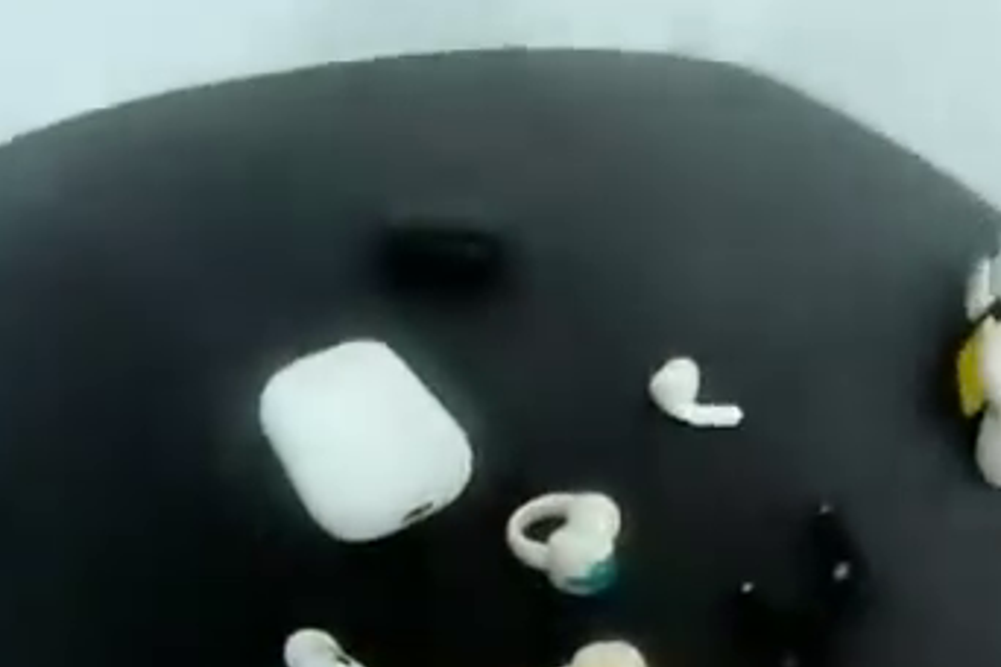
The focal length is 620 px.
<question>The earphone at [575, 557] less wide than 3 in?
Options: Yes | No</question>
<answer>Yes</answer>
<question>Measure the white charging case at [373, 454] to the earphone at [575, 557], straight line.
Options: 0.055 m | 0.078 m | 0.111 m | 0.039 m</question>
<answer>0.055 m</answer>
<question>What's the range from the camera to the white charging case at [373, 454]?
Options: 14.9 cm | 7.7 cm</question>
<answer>14.9 cm</answer>
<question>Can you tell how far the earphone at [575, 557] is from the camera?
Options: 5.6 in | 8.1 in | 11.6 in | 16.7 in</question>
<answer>5.6 in</answer>
